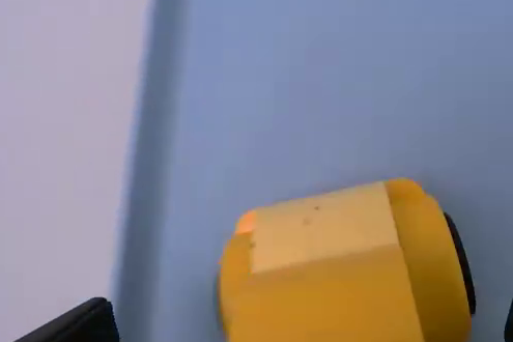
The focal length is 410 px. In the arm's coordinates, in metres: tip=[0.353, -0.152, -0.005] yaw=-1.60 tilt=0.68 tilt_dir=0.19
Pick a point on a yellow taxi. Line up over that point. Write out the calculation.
Yellow taxi: pixel (326, 321)
Going straight down, the gripper lands at: (309, 318)
Gap right in the image ≈ 0.006 m
Gap up in the image ≈ 0.002 m
Image right, in the arm's axes = (cos(yaw), sin(yaw)) = (cos(-1.60), sin(-1.60)) = (-0.029, -1.000)
Image up, in the arm's axes = (-sin(yaw), cos(yaw)) = (1.000, -0.029)
Move = gap right * image right + gap up * image up = 0.006 * (-0.029, -1.000) + 0.002 * (1.000, -0.029) = (0.002, -0.006) m
New position = tip + move = (0.353, -0.152) + (0.002, -0.006) = (0.355, -0.158) m
Length of the move = sqrt(0.002^2 + (-0.006)^2) = 0.006 m
Lined up to begin with (within 0.02 m)? 0.006 < 0.02, so yes
